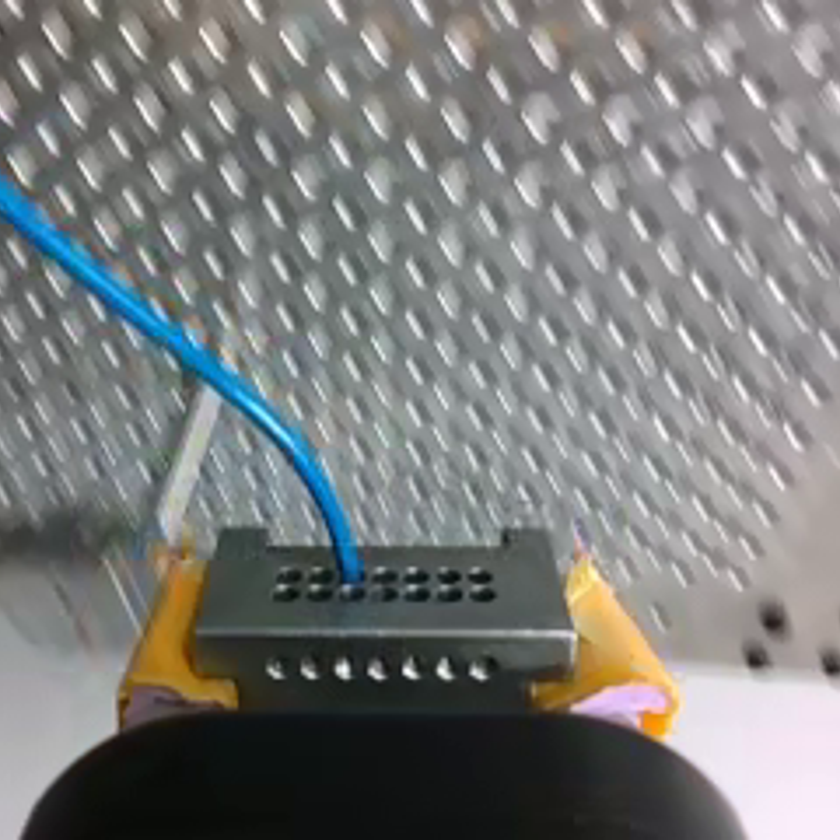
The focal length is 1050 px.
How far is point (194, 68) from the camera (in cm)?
26.5
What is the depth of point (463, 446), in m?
0.356
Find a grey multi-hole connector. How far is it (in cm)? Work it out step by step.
Pixel: (432, 638)
Edge pixels: (197, 619), (568, 619)
Size in pixels = 568 − 197 = 371 px
True size ≈ 4.3 cm
Distance = focal length × true size ÷ size in pixels = 1050 × 4.3 ÷ 371 = 12.2 cm
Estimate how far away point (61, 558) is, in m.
0.436
